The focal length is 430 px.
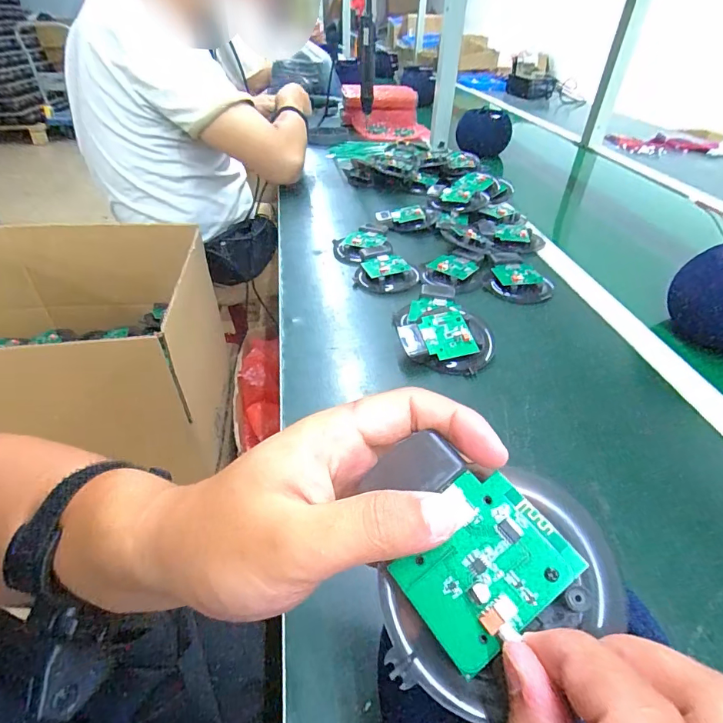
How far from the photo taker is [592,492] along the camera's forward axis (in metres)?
0.344

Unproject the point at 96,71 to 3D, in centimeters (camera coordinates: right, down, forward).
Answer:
(-45.4, -49.8, 73.7)

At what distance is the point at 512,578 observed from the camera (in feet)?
0.529

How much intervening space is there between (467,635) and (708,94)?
1646 mm

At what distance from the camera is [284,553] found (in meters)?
0.152

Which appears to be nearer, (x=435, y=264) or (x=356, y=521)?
(x=356, y=521)

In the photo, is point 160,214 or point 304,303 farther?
point 160,214

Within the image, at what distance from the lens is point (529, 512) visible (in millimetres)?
170

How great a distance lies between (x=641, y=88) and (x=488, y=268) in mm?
1003

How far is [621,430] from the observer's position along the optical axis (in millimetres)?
396

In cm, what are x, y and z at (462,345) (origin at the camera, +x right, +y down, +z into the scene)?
(10.9, -1.7, 46.4)

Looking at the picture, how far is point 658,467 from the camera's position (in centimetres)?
36.1

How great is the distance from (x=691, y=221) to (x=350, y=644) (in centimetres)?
92.7

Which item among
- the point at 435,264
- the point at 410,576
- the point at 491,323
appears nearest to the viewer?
the point at 410,576

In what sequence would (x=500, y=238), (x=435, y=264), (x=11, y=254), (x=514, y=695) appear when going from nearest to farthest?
(x=514, y=695)
(x=435, y=264)
(x=500, y=238)
(x=11, y=254)

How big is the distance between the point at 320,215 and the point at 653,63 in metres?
1.000

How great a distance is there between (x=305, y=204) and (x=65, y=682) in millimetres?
777

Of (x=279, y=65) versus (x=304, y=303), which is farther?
(x=279, y=65)

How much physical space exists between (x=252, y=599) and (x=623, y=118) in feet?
5.121

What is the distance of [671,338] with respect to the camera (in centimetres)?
52.5

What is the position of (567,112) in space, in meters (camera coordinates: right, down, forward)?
(0.792, -0.957, 1.653)

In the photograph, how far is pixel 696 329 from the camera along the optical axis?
499mm

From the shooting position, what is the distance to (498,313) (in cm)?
55.1
